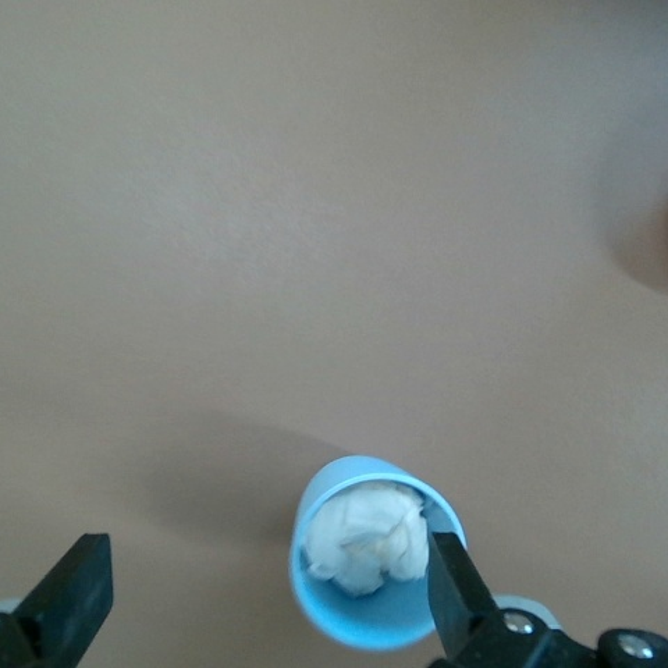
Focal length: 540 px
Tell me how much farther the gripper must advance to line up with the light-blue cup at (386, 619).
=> approximately 9.4 cm
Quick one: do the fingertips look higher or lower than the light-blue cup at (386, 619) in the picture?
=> higher
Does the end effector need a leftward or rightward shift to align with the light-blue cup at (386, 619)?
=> right
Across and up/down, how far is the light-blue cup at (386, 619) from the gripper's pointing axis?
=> 5.0 cm to the right and 8.5 cm down
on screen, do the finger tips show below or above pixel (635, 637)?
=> above
